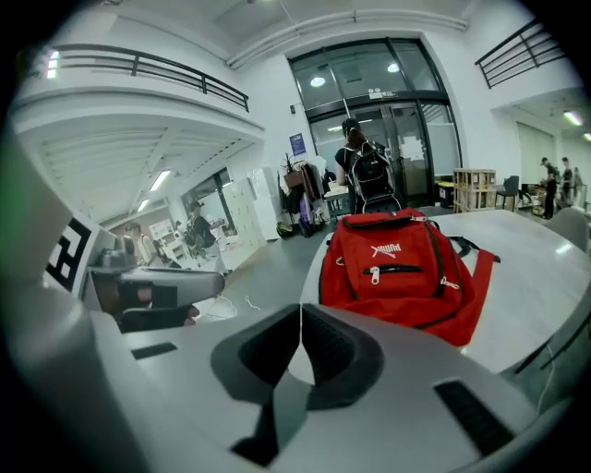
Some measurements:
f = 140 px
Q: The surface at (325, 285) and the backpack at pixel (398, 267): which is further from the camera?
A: Of the surface at (325, 285) and the backpack at pixel (398, 267), the one farther from the camera is the surface at (325, 285).
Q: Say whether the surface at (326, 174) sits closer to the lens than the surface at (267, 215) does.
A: yes
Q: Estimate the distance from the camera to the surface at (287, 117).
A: Measured from the camera, the surface at (287, 117) is 2.46 meters away.
